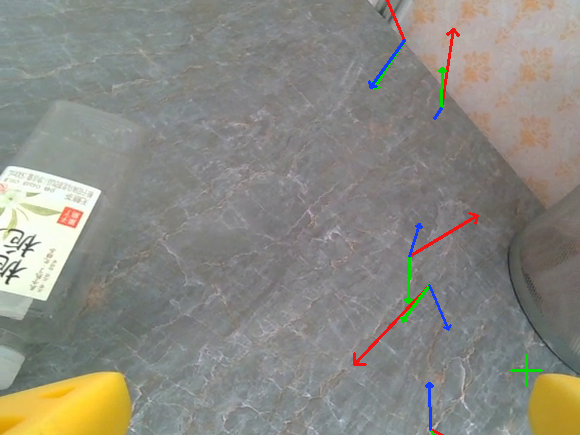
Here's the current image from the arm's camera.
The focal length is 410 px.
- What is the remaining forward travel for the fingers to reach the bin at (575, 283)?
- 28.0 cm
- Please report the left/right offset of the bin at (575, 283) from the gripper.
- Right 24.8 cm
